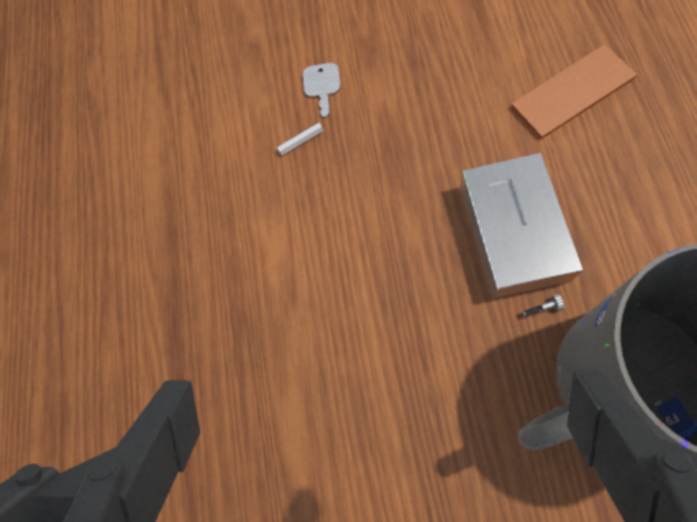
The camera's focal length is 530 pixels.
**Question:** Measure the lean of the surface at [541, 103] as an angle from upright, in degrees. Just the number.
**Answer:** 90

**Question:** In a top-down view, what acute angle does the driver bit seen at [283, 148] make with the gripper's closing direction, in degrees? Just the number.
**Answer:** 30

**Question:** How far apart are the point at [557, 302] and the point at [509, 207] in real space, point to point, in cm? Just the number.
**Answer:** 6.3

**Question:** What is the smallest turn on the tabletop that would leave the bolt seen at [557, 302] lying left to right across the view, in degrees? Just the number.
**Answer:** 18

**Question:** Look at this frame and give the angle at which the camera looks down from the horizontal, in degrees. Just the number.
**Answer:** 70

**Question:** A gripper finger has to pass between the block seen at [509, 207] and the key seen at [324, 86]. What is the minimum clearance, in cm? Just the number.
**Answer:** 10.8

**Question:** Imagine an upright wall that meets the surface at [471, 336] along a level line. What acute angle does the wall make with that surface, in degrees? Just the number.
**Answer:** 90

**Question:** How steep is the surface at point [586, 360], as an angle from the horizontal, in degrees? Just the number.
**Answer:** 89

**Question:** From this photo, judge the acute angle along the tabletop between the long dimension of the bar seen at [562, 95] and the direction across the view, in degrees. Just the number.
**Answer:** 32

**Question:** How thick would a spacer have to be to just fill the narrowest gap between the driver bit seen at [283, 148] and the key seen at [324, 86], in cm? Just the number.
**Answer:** 0.7

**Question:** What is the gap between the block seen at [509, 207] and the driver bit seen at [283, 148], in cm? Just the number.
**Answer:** 10.3

